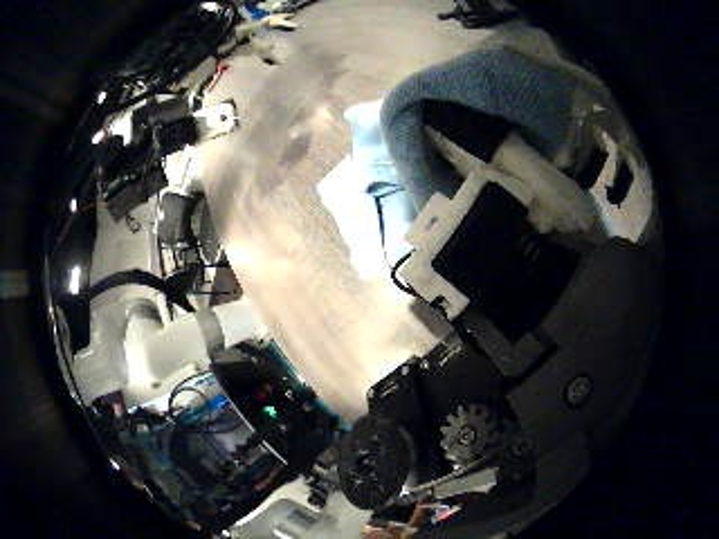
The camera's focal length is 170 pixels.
From where this photo was taken, how far away is the surface at 308,259? Answer in centimeters. 18.9 cm
Please identify which of the surface at 205,209 and the surface at 228,187 is nearest the camera. the surface at 228,187
what is distance of the surface at 279,367 to the camera
Answer in centimeters. 39.2 cm
distance camera the surface at 353,320
Answer in centimeters. 17.2 cm
From where this photo was taken, how far away is the surface at 264,126? Answer in centimeters. 20.3 cm
Quick check: how far is the surface at 308,259 from the surface at 353,320? Answer in centimeters. 8.3 cm
I'd like the distance from the camera to the surface at 268,151. Answer in centimeters. 20.1 cm
